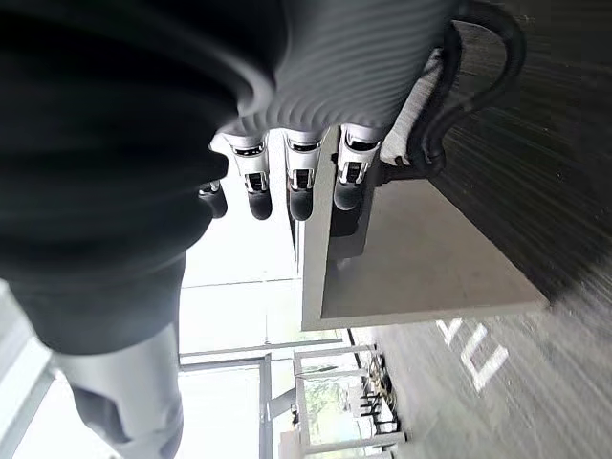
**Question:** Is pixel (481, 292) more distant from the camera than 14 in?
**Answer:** yes

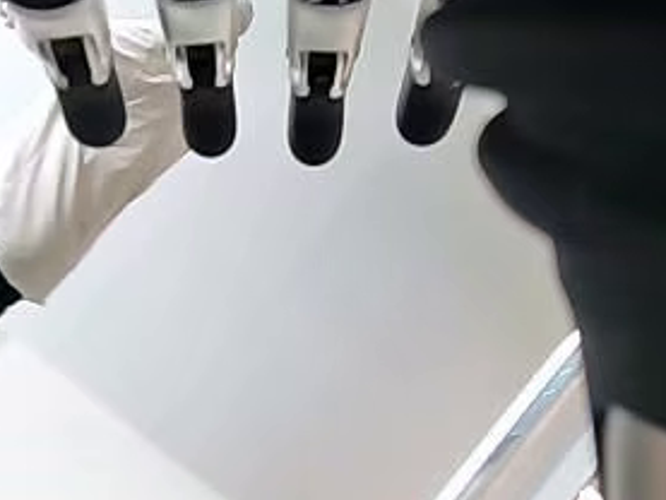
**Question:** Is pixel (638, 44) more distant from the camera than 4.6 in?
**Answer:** no

